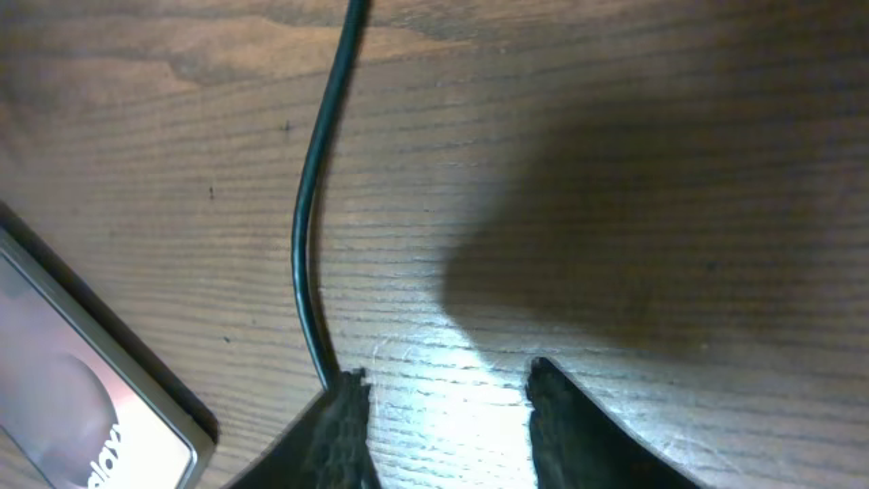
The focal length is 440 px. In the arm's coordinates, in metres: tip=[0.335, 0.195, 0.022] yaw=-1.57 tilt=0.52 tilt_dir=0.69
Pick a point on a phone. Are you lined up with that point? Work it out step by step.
Phone: pixel (95, 423)
Where the gripper would land: (470, 361)
Gap right in the picture ≈ -0.152 m
Gap up in the picture ≈ -0.041 m
Picture right, in the arm's axes = (cos(yaw), sin(yaw)) = (cos(-1.57), sin(-1.57)) = (0.001, -1.000)
Picture up, in the arm's axes = (-sin(yaw), cos(yaw)) = (1.000, 0.001)
Move = gap right · picture right + gap up · picture up = -0.152 · (0.001, -1.000) + (-0.041) · (1.000, 0.001) = (-0.041, 0.152) m
Target = tip + move = (0.335, 0.195) + (-0.041, 0.152) = (0.294, 0.347) m
Distance to move = √((-0.041)² + 0.152²) = 0.157 m
Lined up (within 0.02 m)? 0.157 ≥ 0.02, so no
